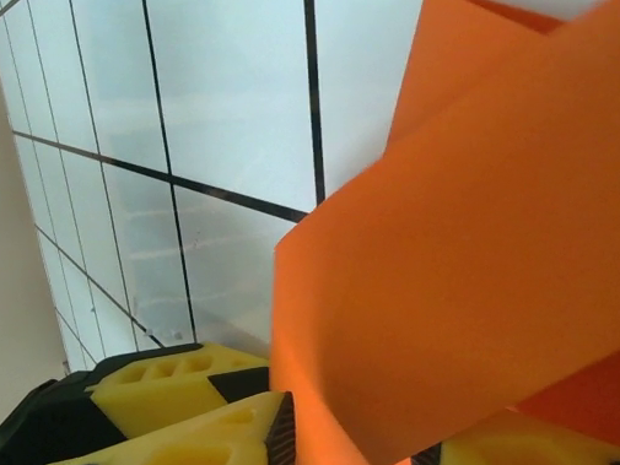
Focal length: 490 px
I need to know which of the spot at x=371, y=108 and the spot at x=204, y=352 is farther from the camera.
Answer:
the spot at x=204, y=352
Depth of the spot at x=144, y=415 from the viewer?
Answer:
16.1 cm
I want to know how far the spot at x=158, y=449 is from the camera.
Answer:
6.9 cm
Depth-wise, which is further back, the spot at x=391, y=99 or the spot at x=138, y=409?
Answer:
the spot at x=138, y=409
